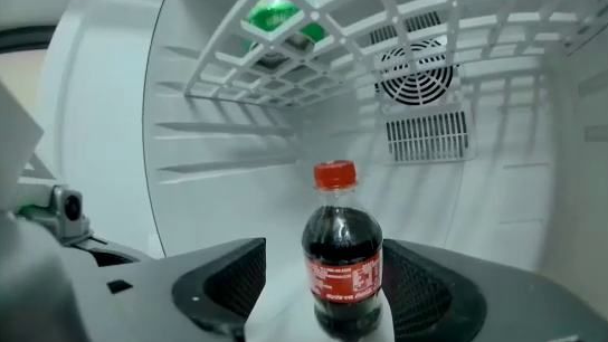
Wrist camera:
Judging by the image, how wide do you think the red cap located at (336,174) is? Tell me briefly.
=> The true width of the red cap located at (336,174) is 0.017 m.
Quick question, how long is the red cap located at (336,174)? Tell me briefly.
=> The physical length of the red cap located at (336,174) comes to roughly 0.027 m.
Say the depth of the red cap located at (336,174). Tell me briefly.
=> In camera coordinates, the red cap located at (336,174) has a depth of 0.107 m.
